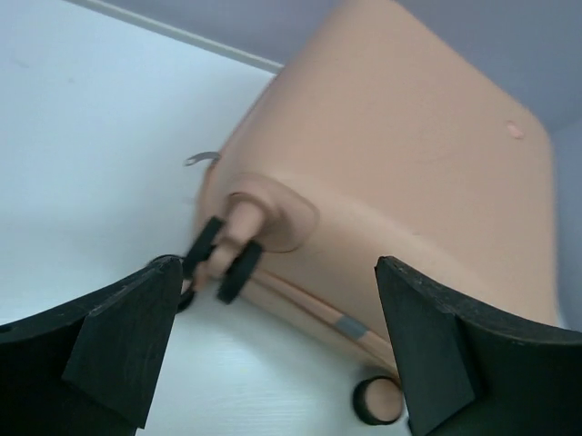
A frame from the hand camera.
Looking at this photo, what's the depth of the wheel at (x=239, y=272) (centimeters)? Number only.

26.5

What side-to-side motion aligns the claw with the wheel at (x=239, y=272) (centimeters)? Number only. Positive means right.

-3.4

